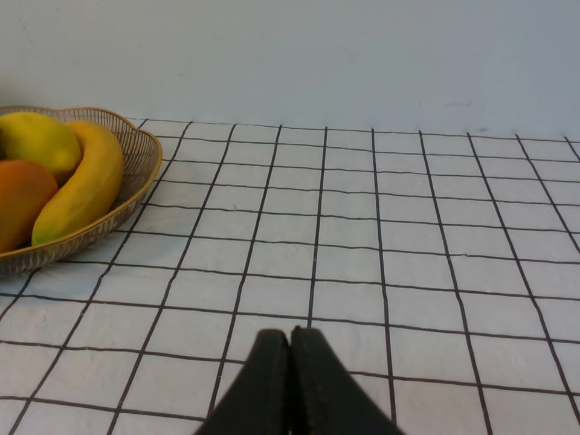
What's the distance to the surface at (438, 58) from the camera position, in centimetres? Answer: 55.6 cm
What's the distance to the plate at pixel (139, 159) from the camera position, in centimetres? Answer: 47.9 cm
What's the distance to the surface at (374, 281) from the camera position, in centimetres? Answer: 40.0 cm
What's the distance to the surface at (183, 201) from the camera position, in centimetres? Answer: 48.6 cm
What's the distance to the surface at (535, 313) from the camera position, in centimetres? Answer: 37.5 cm
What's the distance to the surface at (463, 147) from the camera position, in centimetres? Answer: 57.8 cm
